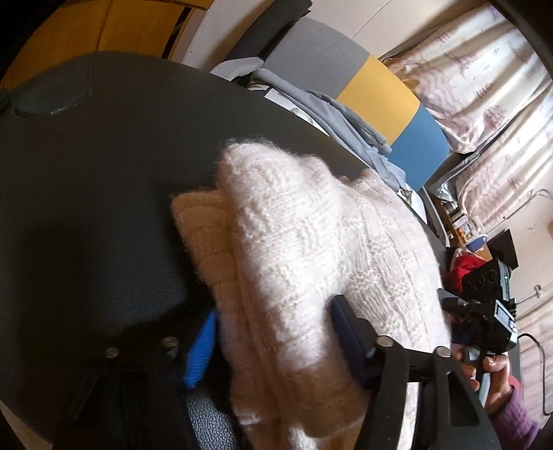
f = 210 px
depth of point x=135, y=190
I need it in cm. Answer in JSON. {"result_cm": 15.5}
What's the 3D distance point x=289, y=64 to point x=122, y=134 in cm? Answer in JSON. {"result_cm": 92.0}
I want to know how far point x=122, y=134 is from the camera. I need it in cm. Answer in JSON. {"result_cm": 17.3}
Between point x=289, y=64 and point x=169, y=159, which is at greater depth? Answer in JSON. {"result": "point x=289, y=64"}
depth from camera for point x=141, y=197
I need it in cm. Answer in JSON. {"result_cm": 15.6}
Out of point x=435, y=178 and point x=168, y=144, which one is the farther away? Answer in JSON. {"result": "point x=435, y=178"}
